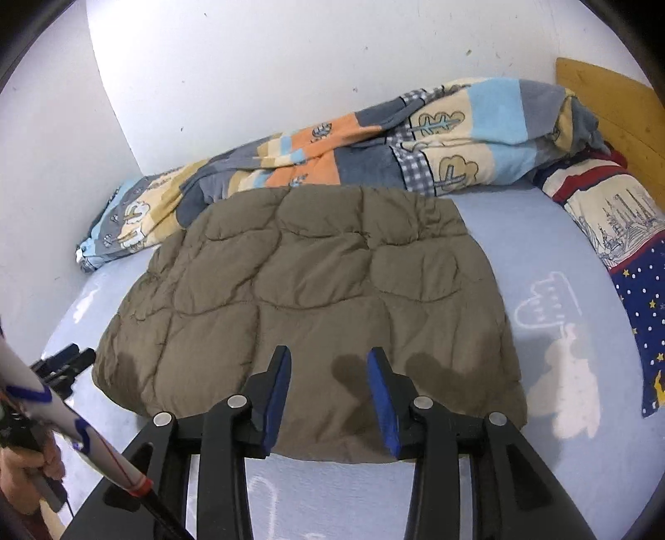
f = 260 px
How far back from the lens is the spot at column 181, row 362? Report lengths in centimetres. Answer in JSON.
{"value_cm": 18}
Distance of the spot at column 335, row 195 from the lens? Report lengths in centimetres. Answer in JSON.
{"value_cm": 28}
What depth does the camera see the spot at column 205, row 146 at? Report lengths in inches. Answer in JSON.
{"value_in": 35}
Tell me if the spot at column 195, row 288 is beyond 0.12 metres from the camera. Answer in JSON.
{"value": true}
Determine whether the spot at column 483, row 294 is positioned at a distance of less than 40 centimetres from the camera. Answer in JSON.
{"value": true}
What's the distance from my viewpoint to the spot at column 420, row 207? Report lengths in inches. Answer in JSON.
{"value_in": 11}
